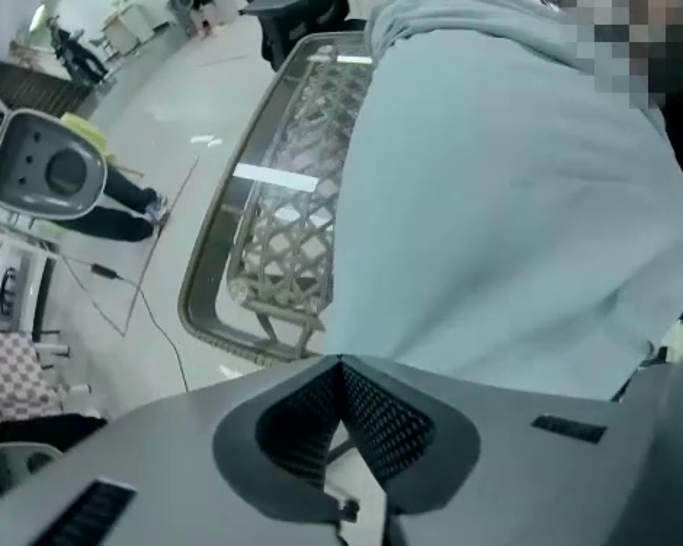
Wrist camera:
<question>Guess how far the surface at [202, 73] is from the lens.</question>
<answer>139.8 cm.</answer>
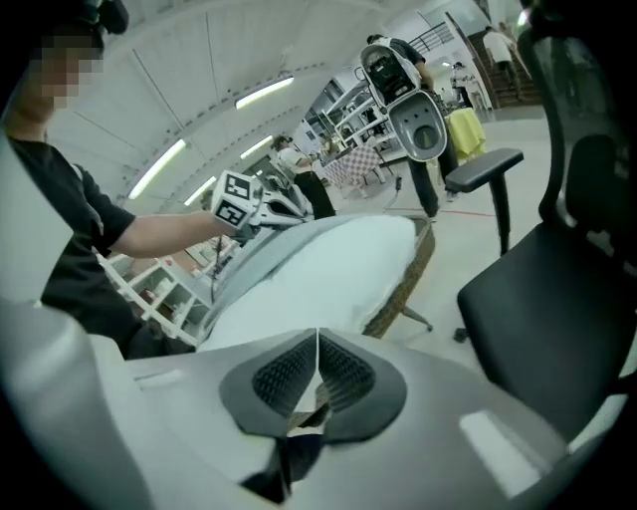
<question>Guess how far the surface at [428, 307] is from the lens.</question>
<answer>72.0 cm.</answer>
